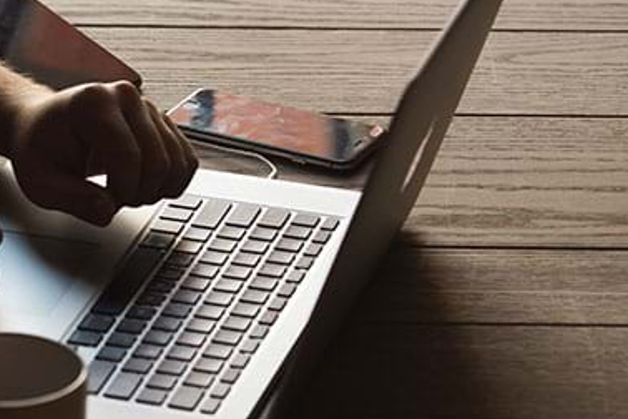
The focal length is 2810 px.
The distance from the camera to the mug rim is 5 feet.
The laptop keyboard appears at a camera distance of 5 feet.
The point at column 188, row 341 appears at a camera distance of 5 feet.
